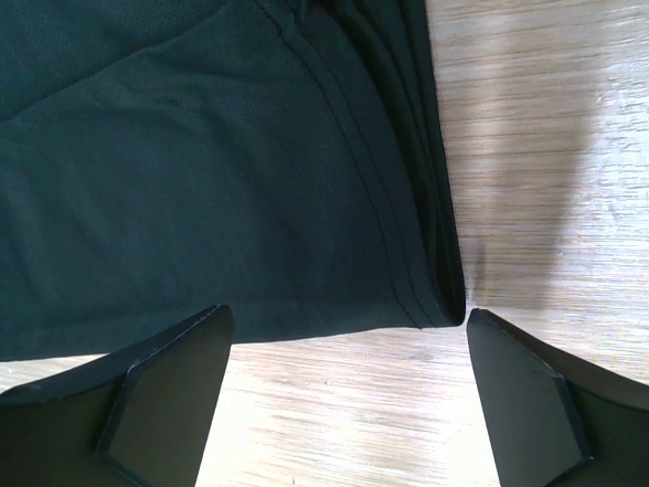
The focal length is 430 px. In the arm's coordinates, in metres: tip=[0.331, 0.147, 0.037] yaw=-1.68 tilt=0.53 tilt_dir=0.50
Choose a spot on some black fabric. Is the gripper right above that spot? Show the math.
Black fabric: pixel (238, 154)
Where the gripper would land: (362, 294)
Offset right in the image ≈ -0.049 m
Offset up in the image ≈ 0.049 m
Image right, in the arm's axes = (cos(yaw), sin(yaw)) = (cos(-1.68), sin(-1.68)) = (-0.109, -0.994)
Image up, in the arm's axes = (-sin(yaw), cos(yaw)) = (0.994, -0.109)
Move = offset right × image right + offset up × image up = -0.049 × (-0.109, -0.994) + 0.049 × (0.994, -0.109) = (0.054, 0.043) m
New position = tip + move = (0.331, 0.147) + (0.054, 0.043) = (0.385, 0.190) m
Length of the move = √(0.054² + 0.043²) = 0.069 m
Lined up (within 0.02 m)? 0.069 ≥ 0.02, so no
